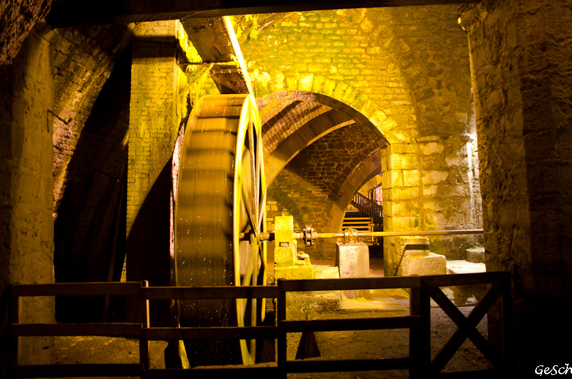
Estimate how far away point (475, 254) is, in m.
5.59
